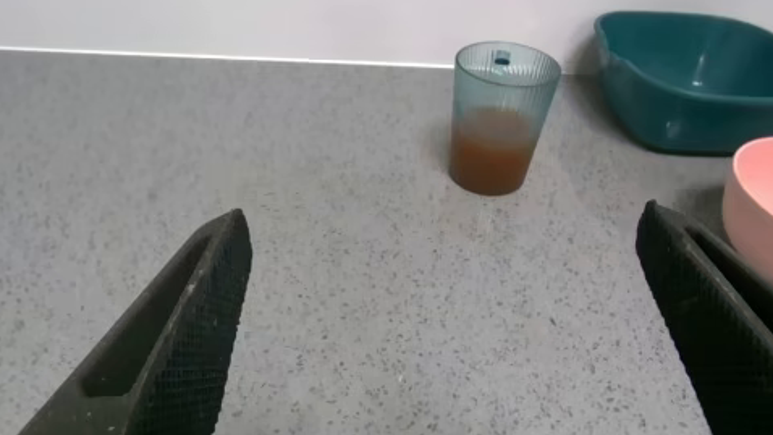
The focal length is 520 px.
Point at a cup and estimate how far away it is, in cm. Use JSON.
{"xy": [489, 149], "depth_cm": 42.7}
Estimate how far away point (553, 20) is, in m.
0.62
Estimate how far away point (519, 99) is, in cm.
39.1
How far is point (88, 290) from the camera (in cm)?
35.8
